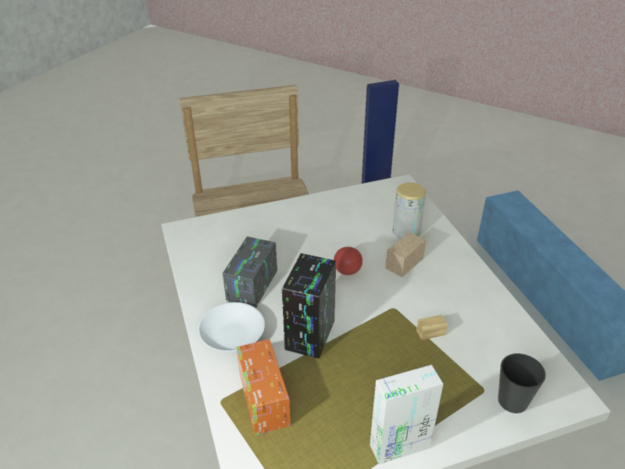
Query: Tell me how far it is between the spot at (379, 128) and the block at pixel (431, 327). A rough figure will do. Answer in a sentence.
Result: My estimate is 147 centimeters.
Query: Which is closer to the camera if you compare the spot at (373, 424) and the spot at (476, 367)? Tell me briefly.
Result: The spot at (373, 424), it seems.
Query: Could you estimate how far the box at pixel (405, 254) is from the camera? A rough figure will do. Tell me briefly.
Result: Roughly 129 centimeters.
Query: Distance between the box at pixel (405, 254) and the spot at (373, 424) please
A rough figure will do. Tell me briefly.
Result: Estimated: 43 centimeters.
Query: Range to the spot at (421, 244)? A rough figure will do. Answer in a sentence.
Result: I'd say 132 centimeters.
